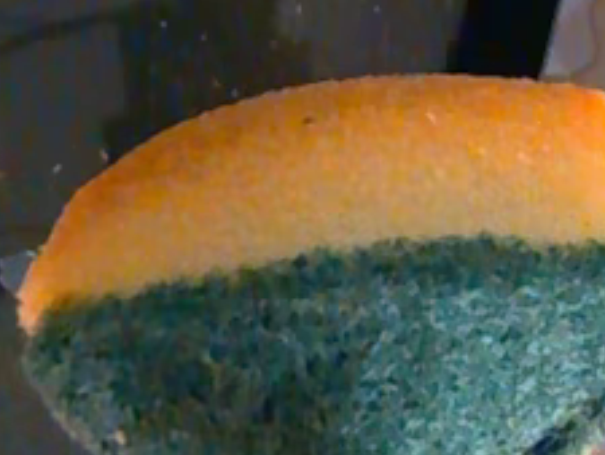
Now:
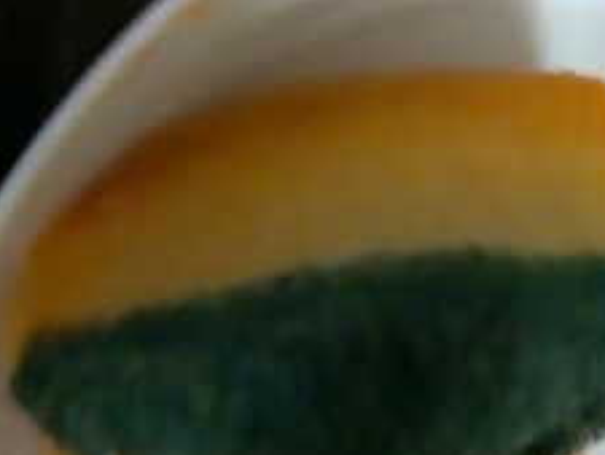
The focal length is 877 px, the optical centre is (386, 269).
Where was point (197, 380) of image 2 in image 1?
moved
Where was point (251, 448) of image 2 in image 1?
moved
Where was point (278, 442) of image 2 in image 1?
moved
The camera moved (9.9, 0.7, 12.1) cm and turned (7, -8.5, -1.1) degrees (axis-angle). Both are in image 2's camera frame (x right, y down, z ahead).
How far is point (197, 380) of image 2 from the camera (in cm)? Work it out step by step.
Same point in image 1: it moved, so can't triangulate
Estimated depth ≈ 7.6 cm
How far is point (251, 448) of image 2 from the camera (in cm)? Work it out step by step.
Same point in image 1: it moved, so can't triangulate
Estimated depth ≈ 7.5 cm
